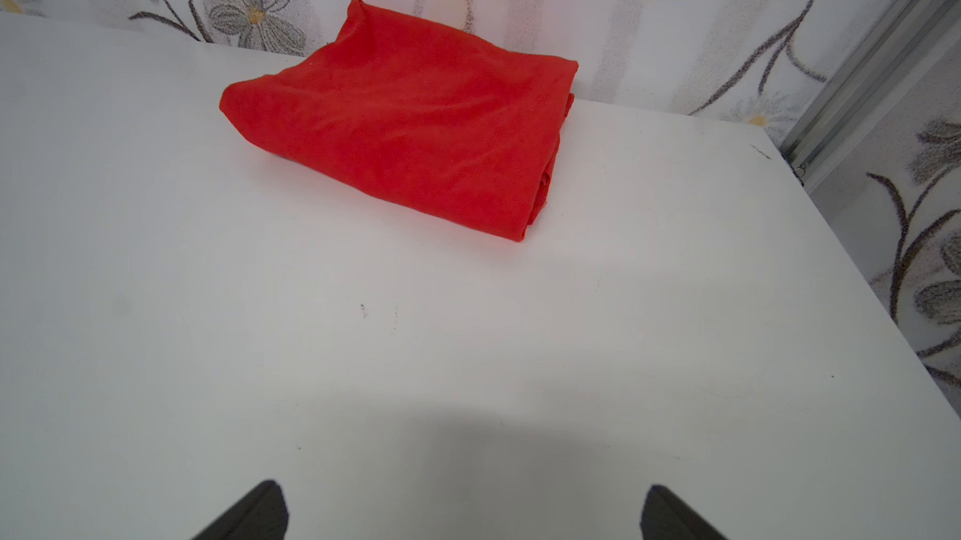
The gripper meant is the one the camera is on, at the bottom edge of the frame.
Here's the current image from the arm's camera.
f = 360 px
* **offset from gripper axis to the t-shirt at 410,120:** 1.4 inches to the left / 3.3 inches up
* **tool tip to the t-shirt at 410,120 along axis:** 9.5 inches
